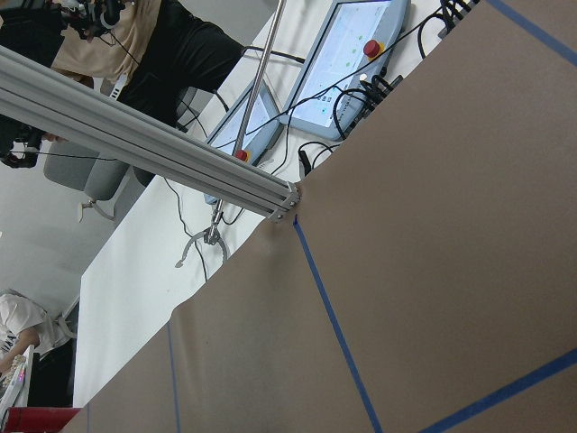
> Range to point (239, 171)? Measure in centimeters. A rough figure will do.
The distance from the camera to point (239, 171) is 60 centimeters.
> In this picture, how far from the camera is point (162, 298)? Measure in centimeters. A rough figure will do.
Along the camera's viewing axis, point (162, 298) is 115 centimeters out.
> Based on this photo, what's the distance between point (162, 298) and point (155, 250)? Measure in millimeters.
The distance of point (162, 298) from point (155, 250) is about 185 millimeters.
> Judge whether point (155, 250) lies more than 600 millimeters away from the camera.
yes
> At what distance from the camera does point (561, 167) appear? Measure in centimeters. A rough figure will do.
From where the picture was taken, point (561, 167) is about 41 centimeters away.
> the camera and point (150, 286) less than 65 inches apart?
yes
